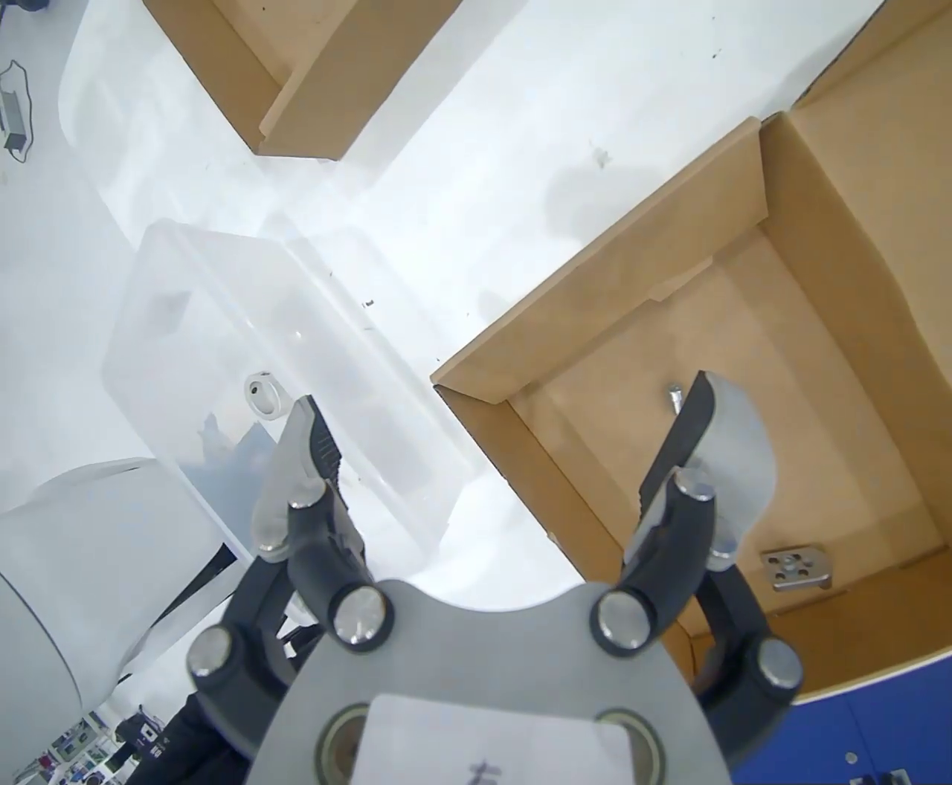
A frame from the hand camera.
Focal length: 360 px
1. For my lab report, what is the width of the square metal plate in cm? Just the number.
2.8
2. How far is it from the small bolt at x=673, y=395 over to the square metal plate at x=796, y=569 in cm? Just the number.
15.2
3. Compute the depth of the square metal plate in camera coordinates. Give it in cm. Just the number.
24.0
